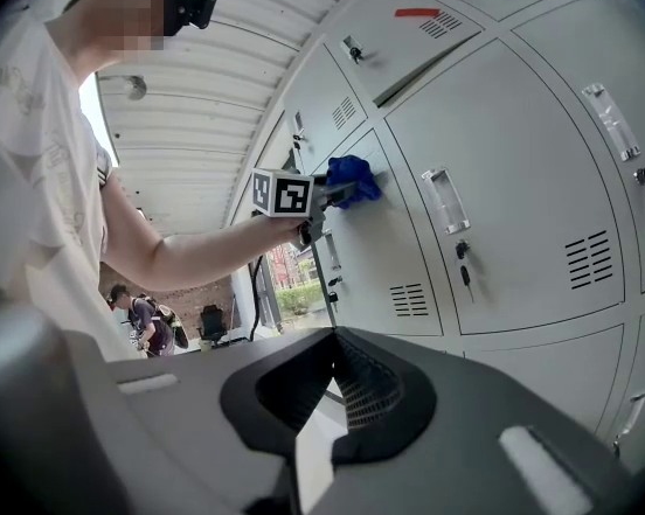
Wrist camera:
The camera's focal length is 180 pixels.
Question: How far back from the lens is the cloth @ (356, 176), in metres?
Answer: In this image, the depth of the cloth @ (356, 176) is roughly 0.31m.

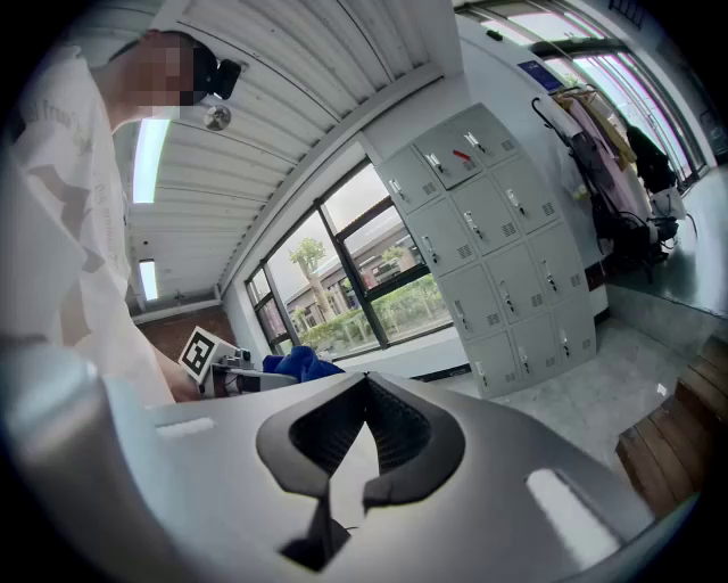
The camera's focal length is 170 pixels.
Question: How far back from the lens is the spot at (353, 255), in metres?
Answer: In this image, the depth of the spot at (353, 255) is roughly 2.22m.

